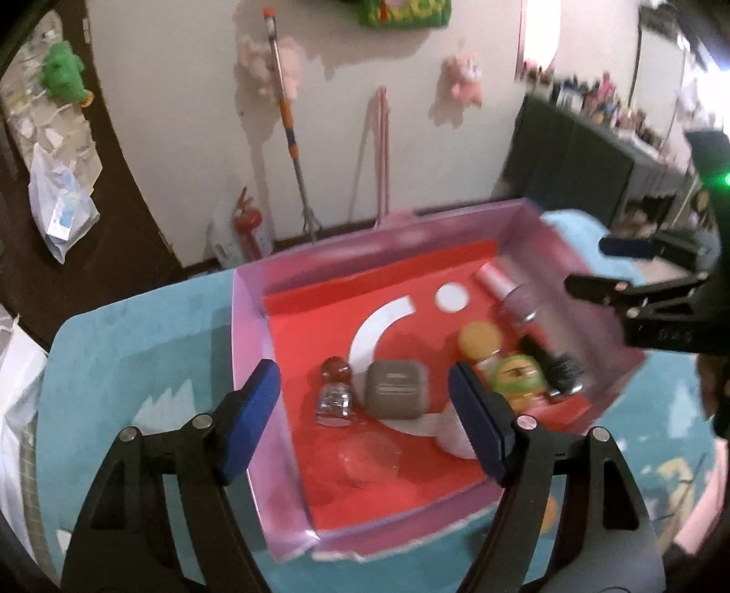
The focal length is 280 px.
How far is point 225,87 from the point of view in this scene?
0.704 meters

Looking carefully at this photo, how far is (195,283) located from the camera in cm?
29.7

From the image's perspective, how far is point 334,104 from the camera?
2.910ft

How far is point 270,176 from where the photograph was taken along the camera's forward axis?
104.0 cm

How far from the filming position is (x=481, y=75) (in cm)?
81.7

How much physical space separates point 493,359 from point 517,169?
1419 mm

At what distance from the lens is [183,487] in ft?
0.149

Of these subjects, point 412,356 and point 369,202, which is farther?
point 369,202

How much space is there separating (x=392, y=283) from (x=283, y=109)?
79.1cm

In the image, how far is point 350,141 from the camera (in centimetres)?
102.4

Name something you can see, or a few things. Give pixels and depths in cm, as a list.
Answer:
- tan round cap [480,340]: 22.3 cm
- dark red ball stopper [335,369]: 20.6 cm

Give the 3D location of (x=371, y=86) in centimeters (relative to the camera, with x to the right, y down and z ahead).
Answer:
(3.2, -77.3, 85.9)

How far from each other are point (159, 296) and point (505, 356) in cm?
39.0

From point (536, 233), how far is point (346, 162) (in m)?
0.991

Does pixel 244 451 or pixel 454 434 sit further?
pixel 454 434

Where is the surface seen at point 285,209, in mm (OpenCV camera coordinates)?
(-342, -363, 1184)

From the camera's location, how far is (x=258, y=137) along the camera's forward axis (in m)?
0.901

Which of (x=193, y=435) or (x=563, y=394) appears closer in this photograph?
(x=193, y=435)
